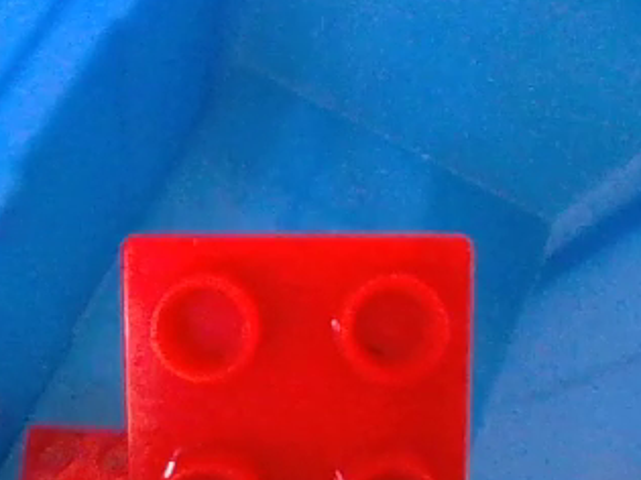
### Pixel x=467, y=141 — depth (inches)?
I'd say 10.4 inches.

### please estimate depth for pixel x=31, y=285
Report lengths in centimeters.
17.1 centimeters or so.

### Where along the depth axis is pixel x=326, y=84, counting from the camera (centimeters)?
Around 26.5 centimeters.

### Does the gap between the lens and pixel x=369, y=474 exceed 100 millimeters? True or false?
False.

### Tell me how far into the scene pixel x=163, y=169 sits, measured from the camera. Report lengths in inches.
Estimated at 9.8 inches.

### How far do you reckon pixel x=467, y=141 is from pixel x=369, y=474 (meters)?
Close to 0.207 meters.

